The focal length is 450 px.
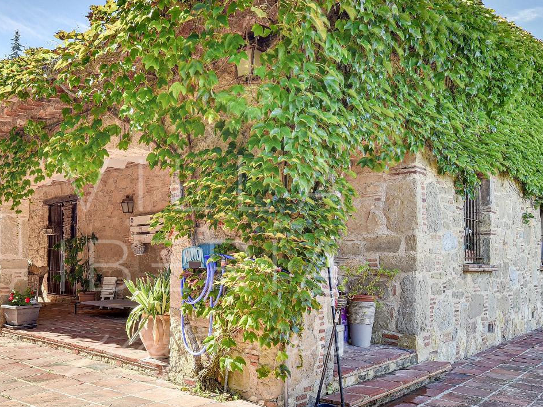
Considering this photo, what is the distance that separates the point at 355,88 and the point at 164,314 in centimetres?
263

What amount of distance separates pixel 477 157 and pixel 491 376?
2724mm

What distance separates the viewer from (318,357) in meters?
3.68

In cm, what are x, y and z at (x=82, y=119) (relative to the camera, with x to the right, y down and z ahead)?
(-200, -88, 467)

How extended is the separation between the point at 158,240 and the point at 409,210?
2.84 m

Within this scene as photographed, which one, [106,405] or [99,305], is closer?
[106,405]

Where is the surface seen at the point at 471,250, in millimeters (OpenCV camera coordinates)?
(2860, 734, 7087)

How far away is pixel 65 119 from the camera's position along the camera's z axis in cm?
434

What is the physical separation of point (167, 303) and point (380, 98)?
2785 millimetres

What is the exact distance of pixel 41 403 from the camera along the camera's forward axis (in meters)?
3.07

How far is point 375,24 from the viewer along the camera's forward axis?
423cm

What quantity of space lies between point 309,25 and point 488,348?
5.52 meters

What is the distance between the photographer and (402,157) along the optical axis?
478 centimetres

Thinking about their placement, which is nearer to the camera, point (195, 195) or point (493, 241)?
point (195, 195)

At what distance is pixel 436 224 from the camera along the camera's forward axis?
5527 millimetres

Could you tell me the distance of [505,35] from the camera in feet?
21.6

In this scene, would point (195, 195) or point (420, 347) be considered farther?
point (420, 347)

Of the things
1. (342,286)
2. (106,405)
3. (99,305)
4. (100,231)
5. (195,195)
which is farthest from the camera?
(100,231)

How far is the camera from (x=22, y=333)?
18.2 ft

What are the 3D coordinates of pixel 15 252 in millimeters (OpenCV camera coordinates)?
(-3791, 717, 6219)

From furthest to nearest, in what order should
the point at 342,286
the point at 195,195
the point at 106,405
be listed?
the point at 342,286, the point at 195,195, the point at 106,405

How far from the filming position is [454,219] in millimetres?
6057

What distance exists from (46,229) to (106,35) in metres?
7.46
